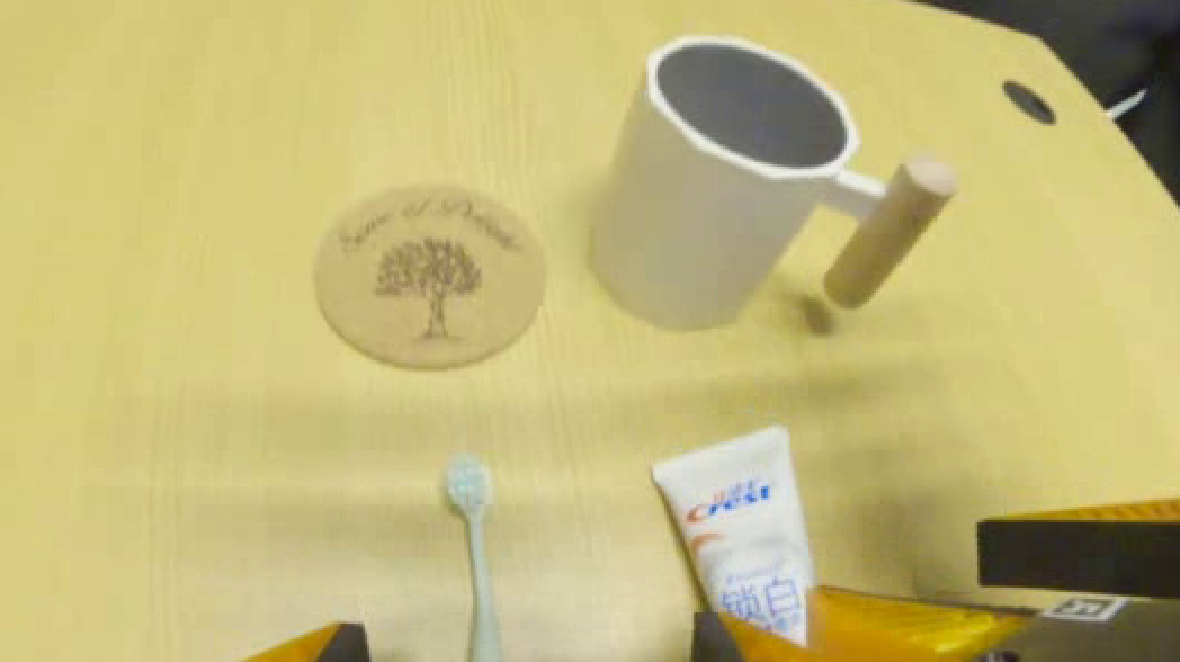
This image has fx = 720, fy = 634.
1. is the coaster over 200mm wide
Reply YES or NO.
NO.
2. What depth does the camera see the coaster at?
284mm.
